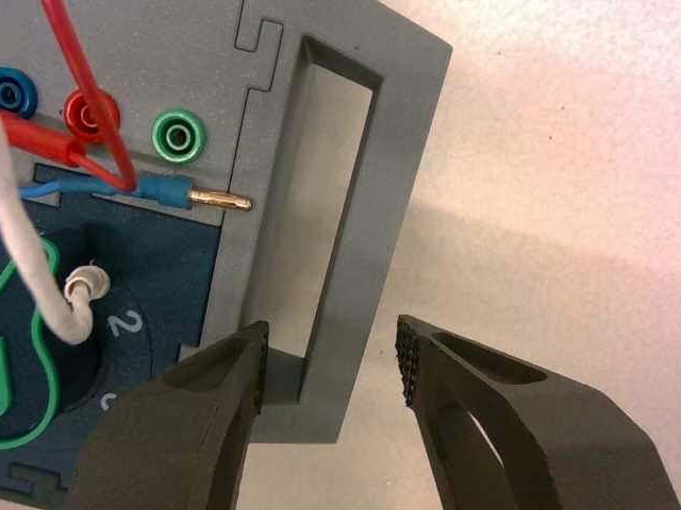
Input: I need to know: is the spot at pixel (320, 266) over 40 cm from the camera? (yes/no)
Output: No.
Input: How far does the spot at pixel (597, 336) lie from the point of view of this shot?
Output: Roughly 22.2 cm from the viewpoint.
Input: distance camera the spot at pixel (500, 220)
Output: The spot at pixel (500, 220) sits about 20.7 cm away.
Input: Please give distance of the spot at pixel (320, 266) from the spot at pixel (500, 220).
Output: Looks like 8.3 cm.
